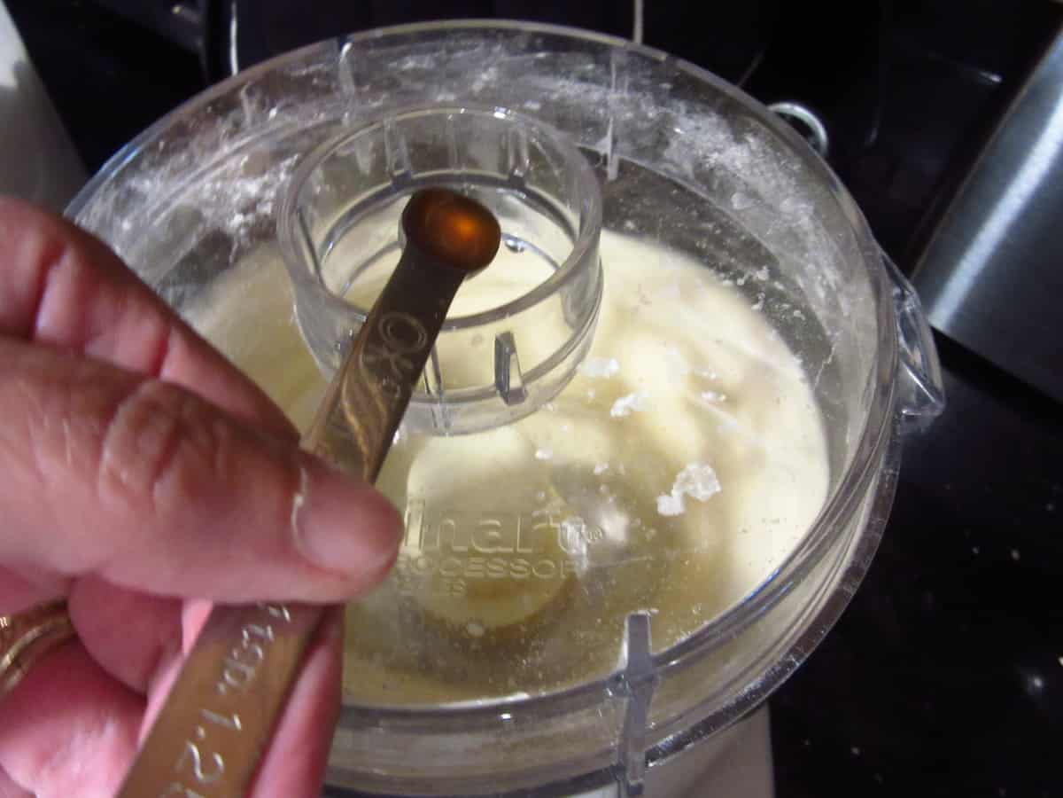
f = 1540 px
**Question:** Tell me the distance between the camera and the clear plastic rim at (x=844, y=486). Round it. Don't use digits.
**Answer:** Thirty-four centimetres.

**Question:** How distant is the white flour clump at (x=689, y=486) from the clear plastic rim at (x=844, y=486)? Round it. Don't use digits.
**Answer:** Seven centimetres.

**Question:** How much is the distance from the spot at (x=365, y=247) to the spot at (x=971, y=472)? Round it. Don't use digits.
**Answer:** Twenty-one centimetres.

**Question:** What is the Euclidean distance between the spot at (x=666, y=430) and the spot at (x=1012, y=504)? Round it. Don't use digits.
**Answer:** Fourteen centimetres.

**Question:** Please tell me the depth of the white flour clump at (x=689, y=486) as seen from the camera. Round it. Don't use digits.
**Answer:** Forty centimetres.

**Question:** Are the camera and the spot at (x=666, y=430) more than 100 centimetres apart?
**Answer:** No.

**Question:** how far away is the spot at (x=365, y=247) from the camera in this shot
Round it. Don't use digits.
**Answer:** Forty-three centimetres.

**Question:** What's the depth of the spot at (x=971, y=472) in this frame? Round it. Don't use digits.
**Answer:** Forty-nine centimetres.

